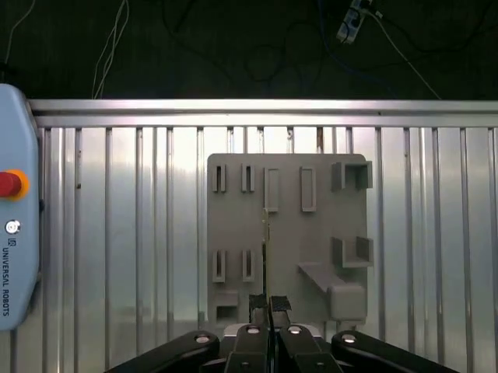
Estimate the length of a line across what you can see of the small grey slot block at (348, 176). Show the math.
Real size ≈ 4.7 cm
Opposite edges: (332, 177), (372, 175)
Apparent size = √((372 - 332)² + (177 - 175)²) = 40 px
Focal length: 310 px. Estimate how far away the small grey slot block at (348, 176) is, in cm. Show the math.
Distance from the camera = focal length × real size / apparent size = 310 × 4.7 / 40 = 36.4 cm
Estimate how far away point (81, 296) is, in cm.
39.3
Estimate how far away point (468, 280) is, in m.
0.410
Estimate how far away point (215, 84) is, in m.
1.235
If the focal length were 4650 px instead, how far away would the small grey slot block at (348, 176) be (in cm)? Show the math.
Distance from the camera = focal length × real size / apparent size = 4650 × 4.7 / 40 = 546.4 cm
